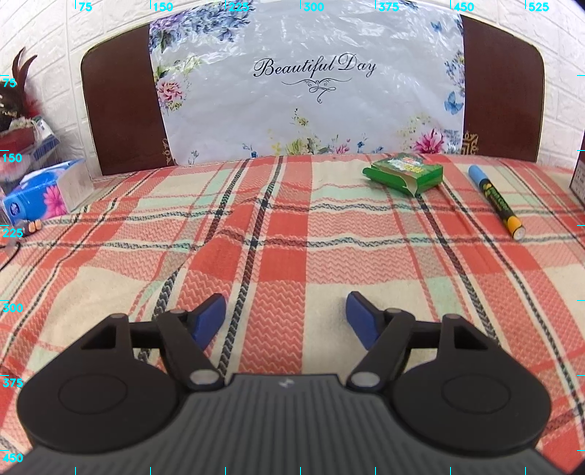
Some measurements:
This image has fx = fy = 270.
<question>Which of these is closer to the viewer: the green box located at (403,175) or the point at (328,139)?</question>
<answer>The green box located at (403,175)</answer>
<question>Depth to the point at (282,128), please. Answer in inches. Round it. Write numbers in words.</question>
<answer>Fifteen inches</answer>
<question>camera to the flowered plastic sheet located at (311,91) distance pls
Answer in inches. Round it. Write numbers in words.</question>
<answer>Thirteen inches</answer>
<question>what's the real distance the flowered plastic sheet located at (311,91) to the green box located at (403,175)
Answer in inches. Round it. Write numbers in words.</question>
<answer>Seven inches</answer>
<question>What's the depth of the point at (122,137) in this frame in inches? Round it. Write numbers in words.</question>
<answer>Fifteen inches</answer>
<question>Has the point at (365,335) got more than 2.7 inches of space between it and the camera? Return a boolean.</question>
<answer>True</answer>
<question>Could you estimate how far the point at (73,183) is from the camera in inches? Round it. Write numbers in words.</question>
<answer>Twelve inches</answer>
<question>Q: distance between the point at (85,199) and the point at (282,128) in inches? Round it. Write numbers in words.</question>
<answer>Twelve inches</answer>
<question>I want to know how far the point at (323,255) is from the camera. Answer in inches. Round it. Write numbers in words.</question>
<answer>Seven inches</answer>
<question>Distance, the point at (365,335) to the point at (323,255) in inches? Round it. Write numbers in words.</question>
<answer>Three inches</answer>
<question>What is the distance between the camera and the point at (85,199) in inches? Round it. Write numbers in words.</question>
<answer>Thirteen inches</answer>
